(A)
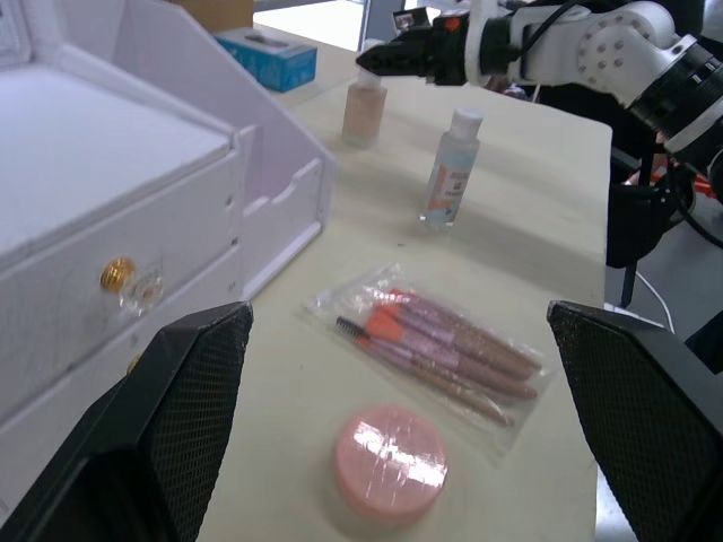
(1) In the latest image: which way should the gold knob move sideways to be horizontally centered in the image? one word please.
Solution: Right
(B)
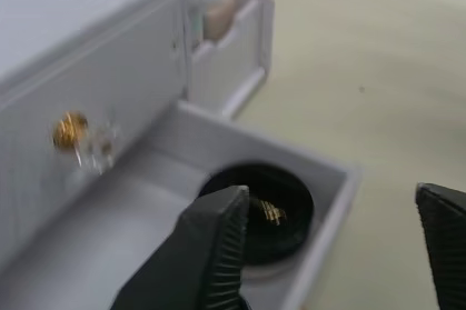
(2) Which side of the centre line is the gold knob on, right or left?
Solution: Left
